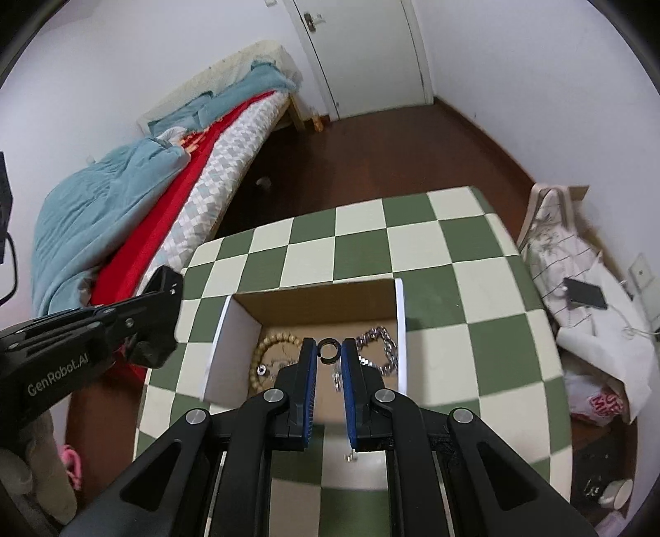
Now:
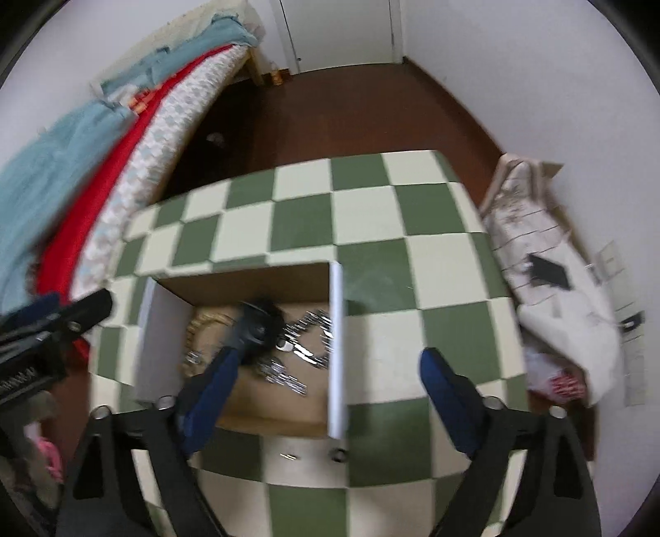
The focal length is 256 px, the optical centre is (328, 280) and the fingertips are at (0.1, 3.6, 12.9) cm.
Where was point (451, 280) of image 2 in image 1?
[492, 297]
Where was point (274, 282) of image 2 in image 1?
[342, 300]
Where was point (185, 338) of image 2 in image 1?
[254, 354]
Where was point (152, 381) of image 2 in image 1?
[221, 389]
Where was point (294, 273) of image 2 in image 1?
[362, 290]
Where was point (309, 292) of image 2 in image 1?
[372, 310]
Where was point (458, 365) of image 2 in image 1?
[502, 369]
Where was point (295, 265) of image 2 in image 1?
[364, 281]
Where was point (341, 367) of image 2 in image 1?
[405, 372]
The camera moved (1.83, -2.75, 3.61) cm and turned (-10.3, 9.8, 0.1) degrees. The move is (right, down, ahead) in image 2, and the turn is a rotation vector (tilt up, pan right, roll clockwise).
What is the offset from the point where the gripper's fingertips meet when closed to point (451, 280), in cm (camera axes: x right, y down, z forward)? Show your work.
In image 1: (492, 297)
Lens distortion: too large to triangulate
Depth ≈ 23.2 cm
Right of the camera ≈ 12.2 cm
Down from the camera ≈ -0.1 cm
From the fingertips = (right, down, depth) - fingertips = (12.2, -0.1, 23.2) - (0.1, 3.6, 12.9) = (12.1, -3.7, 10.3) cm
Would the fingertips close on that exact spot? no
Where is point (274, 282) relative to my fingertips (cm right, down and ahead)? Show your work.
In image 1: (342, 300)
Lens distortion: small
Corrected for the turn = (342, 300) rotated by (10.3, -9.8, -0.1) degrees = (298, 254)
Shift in y = 254 - 282 = -28 px
Pixels from centre = 254 - 280 = -26 px
Depth = (focal length * move down - pixels from centre * move ahead) / shift = (256 * (-2.75) - (-26) * 3.61) / (-28) = (-704 - (-93.86)) / (-28) = -610.14 / (-28) = 21.8 cm
Right of the camera = (x - centre x) * depth / focal length = (274 - 328) * 21.8 / 256 = -4.6 cm
Down from the camera = (y - centre y) * depth / focal length = (282 - 280) * 21.8 / 256 = 0.2 cm
From the fingertips = (right, down, depth) - fingertips = (-4.6, 0.2, 21.8) - (0.1, 3.6, 12.9) = (-4.7, -3.4, 8.9) cm
Would the fingertips close on that exact spot? no
